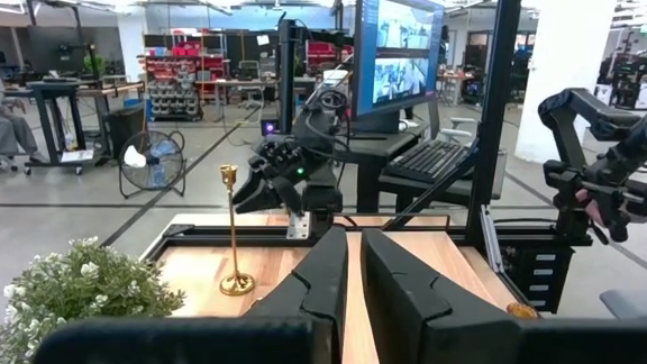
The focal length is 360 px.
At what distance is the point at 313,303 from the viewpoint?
63mm

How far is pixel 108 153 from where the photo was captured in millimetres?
3308

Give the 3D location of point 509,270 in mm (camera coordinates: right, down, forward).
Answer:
(376, 178, 736)

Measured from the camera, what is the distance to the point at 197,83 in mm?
4177

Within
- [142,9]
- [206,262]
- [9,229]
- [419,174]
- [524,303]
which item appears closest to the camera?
[524,303]

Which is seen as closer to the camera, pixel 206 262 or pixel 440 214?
pixel 206 262

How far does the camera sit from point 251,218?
2.569ft

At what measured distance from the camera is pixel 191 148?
11.413ft

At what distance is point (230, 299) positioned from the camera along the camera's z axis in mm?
569

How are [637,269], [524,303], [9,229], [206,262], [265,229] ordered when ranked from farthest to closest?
[9,229]
[637,269]
[265,229]
[206,262]
[524,303]

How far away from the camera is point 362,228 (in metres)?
0.743

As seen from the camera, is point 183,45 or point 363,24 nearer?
point 363,24

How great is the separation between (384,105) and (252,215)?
1.542ft

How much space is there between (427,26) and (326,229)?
2.507 feet

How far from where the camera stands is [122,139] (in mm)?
3268

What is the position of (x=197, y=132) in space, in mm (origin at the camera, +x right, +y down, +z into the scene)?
(-1376, -544, 3935)

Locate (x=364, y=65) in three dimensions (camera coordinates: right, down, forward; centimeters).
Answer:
(9.7, -27.6, 86.2)

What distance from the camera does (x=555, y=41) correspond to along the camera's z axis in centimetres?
313.1

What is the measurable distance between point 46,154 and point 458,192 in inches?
150.10

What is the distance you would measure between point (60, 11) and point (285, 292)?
5109 mm

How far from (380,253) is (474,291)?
1.868 feet

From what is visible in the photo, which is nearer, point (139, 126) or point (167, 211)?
point (167, 211)

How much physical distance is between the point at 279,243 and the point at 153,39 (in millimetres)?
4172
